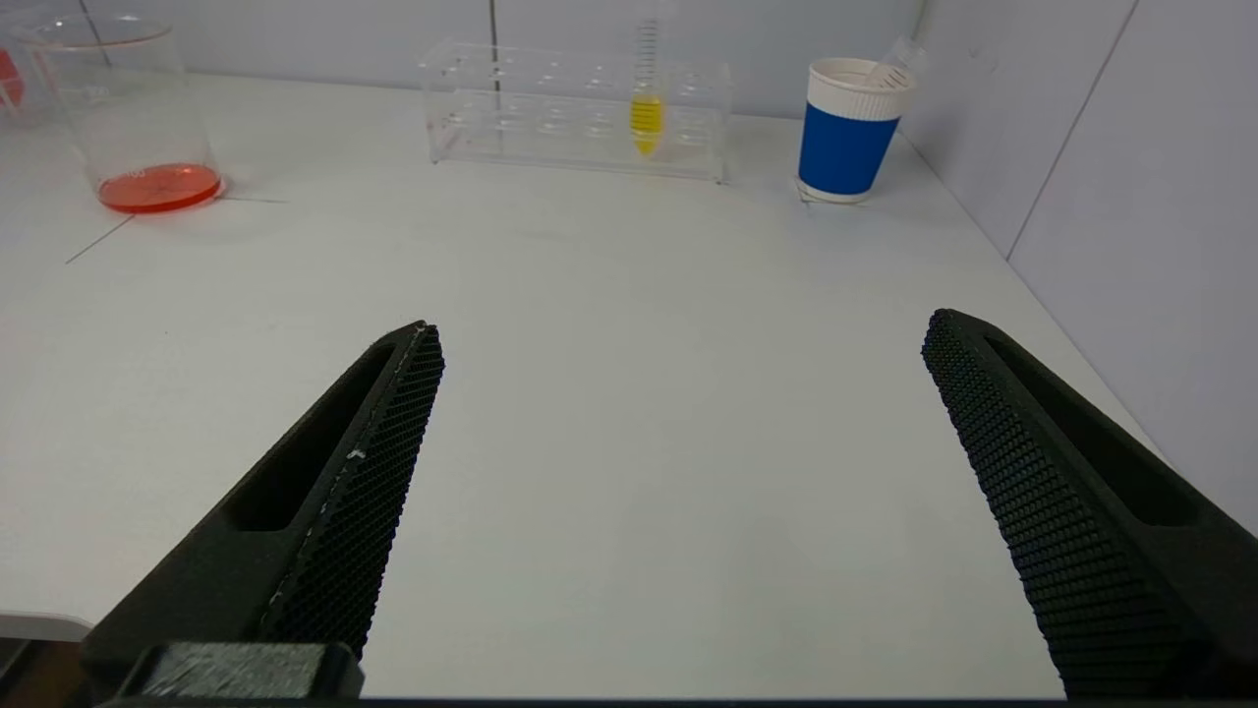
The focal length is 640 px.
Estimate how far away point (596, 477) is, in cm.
27.1
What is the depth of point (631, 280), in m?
0.393
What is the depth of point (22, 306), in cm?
33.6
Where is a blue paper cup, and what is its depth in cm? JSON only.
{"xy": [853, 114], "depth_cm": 45.1}
